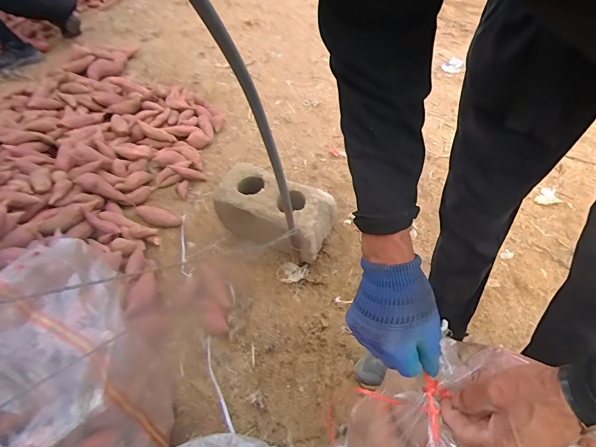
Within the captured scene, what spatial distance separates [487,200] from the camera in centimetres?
65.1

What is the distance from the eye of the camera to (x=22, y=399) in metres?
0.603

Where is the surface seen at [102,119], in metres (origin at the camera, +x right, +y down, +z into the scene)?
(-0.850, -0.453, 1.695)

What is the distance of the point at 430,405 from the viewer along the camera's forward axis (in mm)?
434

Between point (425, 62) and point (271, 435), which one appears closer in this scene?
point (425, 62)

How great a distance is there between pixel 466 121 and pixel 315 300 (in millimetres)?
682

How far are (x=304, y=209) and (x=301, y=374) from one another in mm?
454

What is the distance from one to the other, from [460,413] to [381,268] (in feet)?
0.588

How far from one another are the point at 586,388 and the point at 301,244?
858 mm

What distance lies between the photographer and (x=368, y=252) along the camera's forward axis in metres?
0.437

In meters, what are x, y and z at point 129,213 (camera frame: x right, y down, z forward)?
(-0.601, -0.036, 1.387)

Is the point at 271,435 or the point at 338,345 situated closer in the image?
the point at 271,435

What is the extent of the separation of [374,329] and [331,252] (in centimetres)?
80.7

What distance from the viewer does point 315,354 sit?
3.349 feet

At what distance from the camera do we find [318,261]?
1189mm

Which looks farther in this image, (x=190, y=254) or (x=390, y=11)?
(x=190, y=254)

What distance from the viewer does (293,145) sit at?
1.599m

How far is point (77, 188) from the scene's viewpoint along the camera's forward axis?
1.370 m

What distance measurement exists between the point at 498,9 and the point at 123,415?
866 millimetres

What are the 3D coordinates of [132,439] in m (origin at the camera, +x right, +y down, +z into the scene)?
(-0.308, 0.404, 0.723)

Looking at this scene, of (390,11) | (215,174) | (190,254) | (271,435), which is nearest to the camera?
(390,11)

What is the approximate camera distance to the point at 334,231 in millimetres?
1269

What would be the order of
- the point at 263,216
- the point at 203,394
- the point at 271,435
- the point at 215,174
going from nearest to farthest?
the point at 271,435
the point at 203,394
the point at 263,216
the point at 215,174
